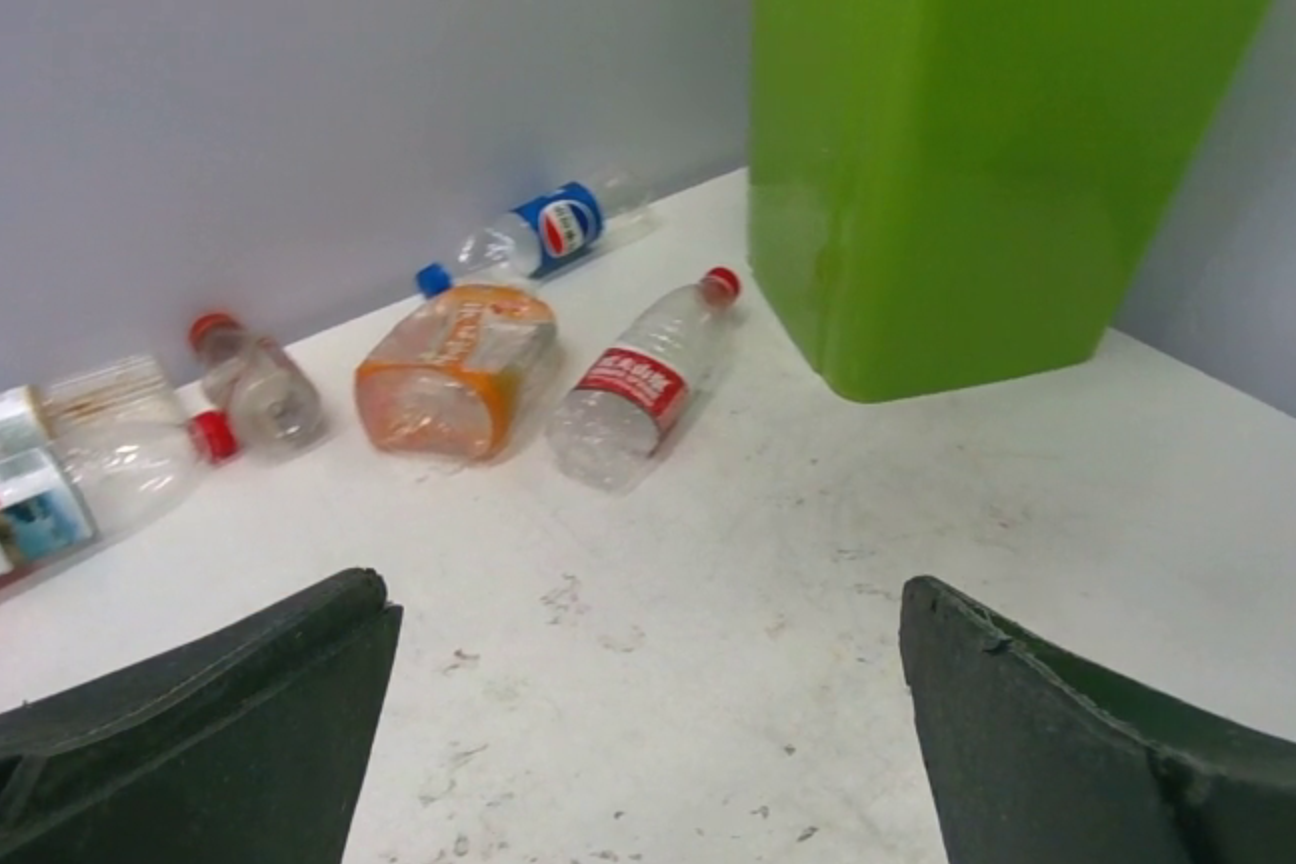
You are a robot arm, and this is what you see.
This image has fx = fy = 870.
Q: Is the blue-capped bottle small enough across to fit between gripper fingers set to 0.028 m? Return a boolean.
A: False
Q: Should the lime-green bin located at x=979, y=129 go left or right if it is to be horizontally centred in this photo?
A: left
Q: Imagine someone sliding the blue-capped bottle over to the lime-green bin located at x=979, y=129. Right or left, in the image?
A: right
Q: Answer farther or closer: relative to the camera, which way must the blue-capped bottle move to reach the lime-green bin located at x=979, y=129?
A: closer
